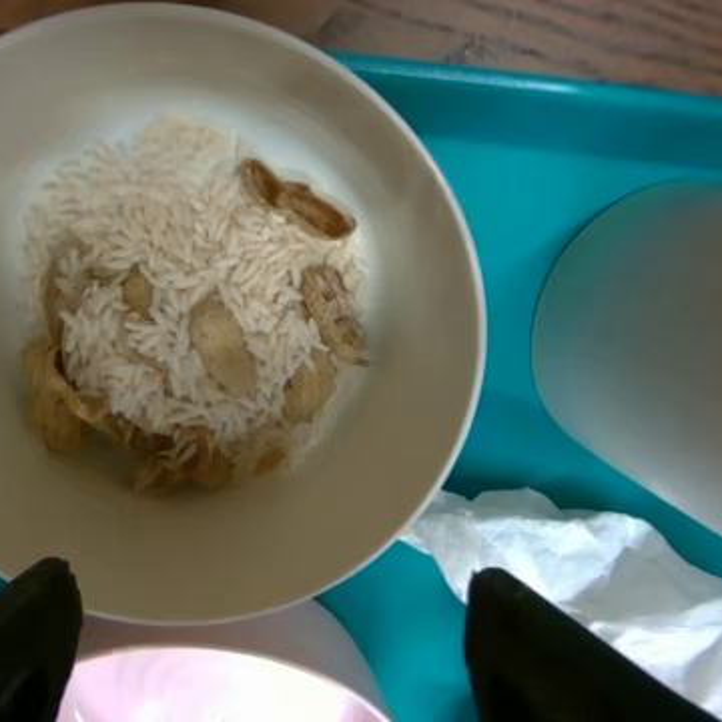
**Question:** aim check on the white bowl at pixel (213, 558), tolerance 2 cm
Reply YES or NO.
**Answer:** NO

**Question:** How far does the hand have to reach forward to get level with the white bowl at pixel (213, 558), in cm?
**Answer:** 4.5 cm

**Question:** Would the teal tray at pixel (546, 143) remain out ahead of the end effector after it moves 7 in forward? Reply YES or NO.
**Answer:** NO

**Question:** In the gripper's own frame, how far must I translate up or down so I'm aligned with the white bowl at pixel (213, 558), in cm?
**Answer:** Down by 3.5 cm

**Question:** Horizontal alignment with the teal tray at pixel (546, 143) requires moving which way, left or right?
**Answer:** Right

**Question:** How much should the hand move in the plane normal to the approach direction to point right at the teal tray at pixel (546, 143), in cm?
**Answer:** Right by 6.4 cm, up by 5.1 cm

